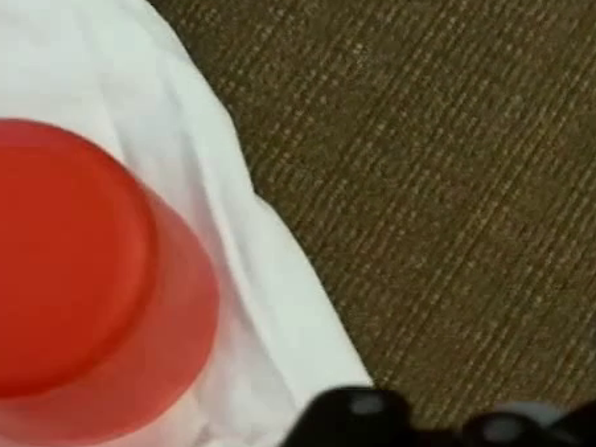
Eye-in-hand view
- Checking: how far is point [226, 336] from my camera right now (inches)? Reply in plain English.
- Estimated at 11.7 inches.
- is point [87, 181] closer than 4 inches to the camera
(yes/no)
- No.
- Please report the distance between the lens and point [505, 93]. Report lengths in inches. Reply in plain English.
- Roughly 12.4 inches.
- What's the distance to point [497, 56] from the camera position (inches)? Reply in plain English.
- Estimated at 12.5 inches.
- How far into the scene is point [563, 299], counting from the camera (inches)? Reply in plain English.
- Point [563, 299] sits about 12.0 inches away.
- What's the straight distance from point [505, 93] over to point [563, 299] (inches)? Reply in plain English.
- My estimate is 2.8 inches.
